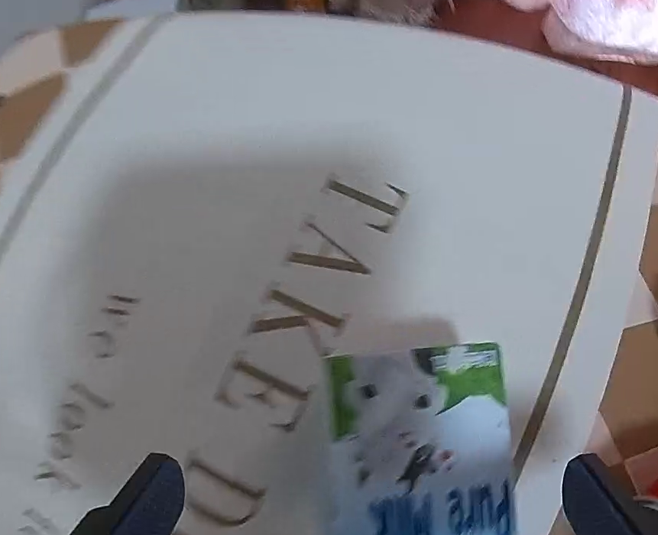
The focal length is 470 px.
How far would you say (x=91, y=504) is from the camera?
12.9 centimetres

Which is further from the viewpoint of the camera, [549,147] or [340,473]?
[549,147]

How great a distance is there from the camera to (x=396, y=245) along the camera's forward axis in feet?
0.502

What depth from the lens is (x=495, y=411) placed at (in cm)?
10.4

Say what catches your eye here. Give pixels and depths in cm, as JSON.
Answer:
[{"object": "milk carton", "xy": [424, 490], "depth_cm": 9.9}]

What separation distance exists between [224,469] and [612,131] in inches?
7.79

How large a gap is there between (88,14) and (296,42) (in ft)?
2.333

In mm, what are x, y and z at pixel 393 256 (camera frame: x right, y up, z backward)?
(21, 4, -152)

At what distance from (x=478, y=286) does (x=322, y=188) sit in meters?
0.062

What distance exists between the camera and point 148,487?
0.281 ft

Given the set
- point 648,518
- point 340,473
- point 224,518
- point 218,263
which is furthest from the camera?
point 218,263

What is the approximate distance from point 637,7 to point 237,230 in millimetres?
798

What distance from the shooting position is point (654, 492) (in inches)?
3.98

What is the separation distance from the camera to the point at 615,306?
144 millimetres

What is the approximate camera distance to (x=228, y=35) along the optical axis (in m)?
0.188

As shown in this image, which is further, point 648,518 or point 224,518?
point 224,518

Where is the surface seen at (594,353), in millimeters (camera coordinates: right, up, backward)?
(90, -27, -139)

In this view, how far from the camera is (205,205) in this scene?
0.528 feet
